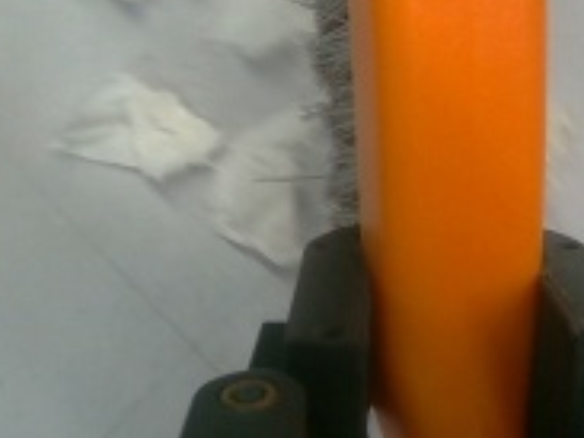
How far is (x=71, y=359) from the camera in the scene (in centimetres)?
19.6

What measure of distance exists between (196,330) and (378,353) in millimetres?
106

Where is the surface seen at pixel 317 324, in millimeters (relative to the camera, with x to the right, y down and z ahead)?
(3, 12, 80)

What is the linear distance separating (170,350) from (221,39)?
0.087m

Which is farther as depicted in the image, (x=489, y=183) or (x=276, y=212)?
(x=276, y=212)

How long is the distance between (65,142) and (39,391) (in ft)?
0.226

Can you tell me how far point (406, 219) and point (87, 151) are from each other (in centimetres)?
13.7

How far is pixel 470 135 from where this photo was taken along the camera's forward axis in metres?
0.082

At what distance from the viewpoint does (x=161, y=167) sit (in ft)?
0.648

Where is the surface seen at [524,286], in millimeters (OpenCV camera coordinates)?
(30, 9, 85)

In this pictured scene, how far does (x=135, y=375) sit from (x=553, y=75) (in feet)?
0.460

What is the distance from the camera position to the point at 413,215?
84mm

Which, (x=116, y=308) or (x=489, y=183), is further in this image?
(x=116, y=308)

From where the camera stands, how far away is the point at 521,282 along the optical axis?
0.279ft

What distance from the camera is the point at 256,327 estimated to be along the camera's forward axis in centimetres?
18.9

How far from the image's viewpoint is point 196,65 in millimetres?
199

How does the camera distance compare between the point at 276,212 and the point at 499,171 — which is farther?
the point at 276,212

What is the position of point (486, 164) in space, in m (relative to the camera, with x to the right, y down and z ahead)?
(0.024, -0.007, 0.082)

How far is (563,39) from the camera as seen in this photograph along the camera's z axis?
184 mm

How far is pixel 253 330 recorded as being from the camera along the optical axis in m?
0.189

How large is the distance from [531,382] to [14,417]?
15.6 cm
